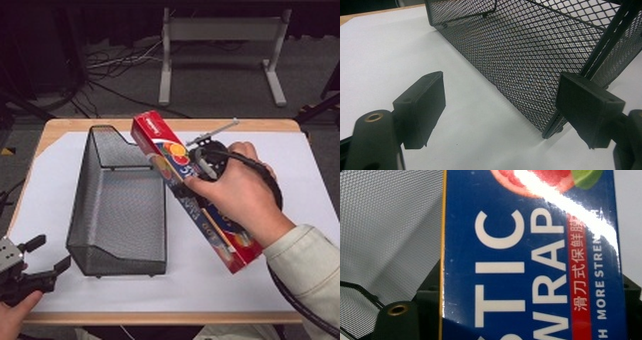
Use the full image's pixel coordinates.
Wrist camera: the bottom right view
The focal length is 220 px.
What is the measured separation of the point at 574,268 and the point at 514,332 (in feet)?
0.09

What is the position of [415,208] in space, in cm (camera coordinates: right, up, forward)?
(-11.8, 7.3, 34.2)

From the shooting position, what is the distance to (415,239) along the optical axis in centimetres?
32.2

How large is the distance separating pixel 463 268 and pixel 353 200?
38.0 cm

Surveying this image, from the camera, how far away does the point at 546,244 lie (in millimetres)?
70

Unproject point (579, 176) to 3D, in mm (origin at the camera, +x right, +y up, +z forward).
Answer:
(31, 27, 73)

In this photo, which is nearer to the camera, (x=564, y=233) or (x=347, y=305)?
(x=564, y=233)

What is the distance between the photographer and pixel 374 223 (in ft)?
1.14

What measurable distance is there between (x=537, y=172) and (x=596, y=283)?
0.04 metres

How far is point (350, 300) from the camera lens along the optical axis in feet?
1.04

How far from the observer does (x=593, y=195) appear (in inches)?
2.81

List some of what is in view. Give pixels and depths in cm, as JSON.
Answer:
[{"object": "box", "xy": [529, 271], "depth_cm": 6.9}]

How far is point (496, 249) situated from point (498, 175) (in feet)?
0.09

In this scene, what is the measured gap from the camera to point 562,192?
0.07 meters

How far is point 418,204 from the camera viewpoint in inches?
13.51

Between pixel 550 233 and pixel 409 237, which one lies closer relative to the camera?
pixel 550 233

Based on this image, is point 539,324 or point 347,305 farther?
point 347,305

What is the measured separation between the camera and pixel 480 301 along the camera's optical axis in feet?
0.23
